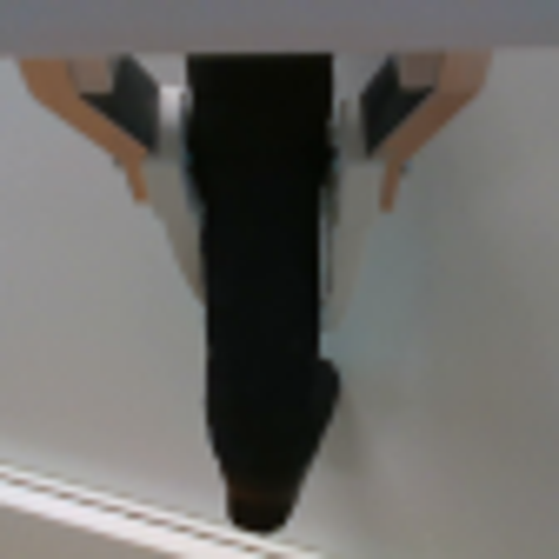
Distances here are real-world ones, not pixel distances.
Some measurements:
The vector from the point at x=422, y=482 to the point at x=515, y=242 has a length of 4 in.
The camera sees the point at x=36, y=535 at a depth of 14 in.
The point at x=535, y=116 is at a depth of 8 in.
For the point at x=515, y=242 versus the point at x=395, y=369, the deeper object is the point at x=395, y=369.
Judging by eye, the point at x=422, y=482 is 11 in from the camera.
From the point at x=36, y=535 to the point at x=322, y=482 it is 6 in.
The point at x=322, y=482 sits 12 in from the camera.
